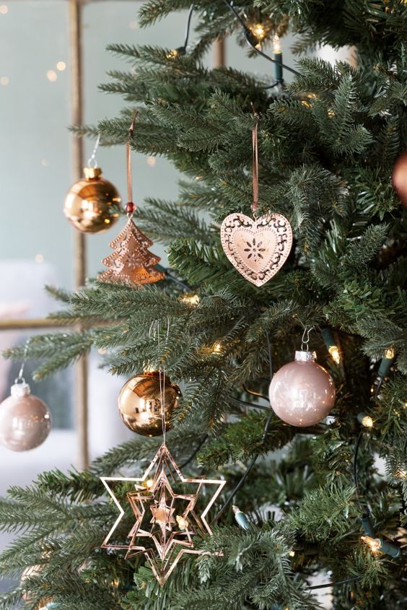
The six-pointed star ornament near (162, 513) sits nine hundred sixty-four millimetres from the camera.
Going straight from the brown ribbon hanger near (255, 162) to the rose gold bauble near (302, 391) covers two hundred five millimetres.
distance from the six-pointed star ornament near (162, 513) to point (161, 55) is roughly four hundred fifty-one millimetres
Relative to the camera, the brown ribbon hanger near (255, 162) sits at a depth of nine hundred eighteen millimetres.
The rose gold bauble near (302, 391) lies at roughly nine hundred twenty-two millimetres from the camera.
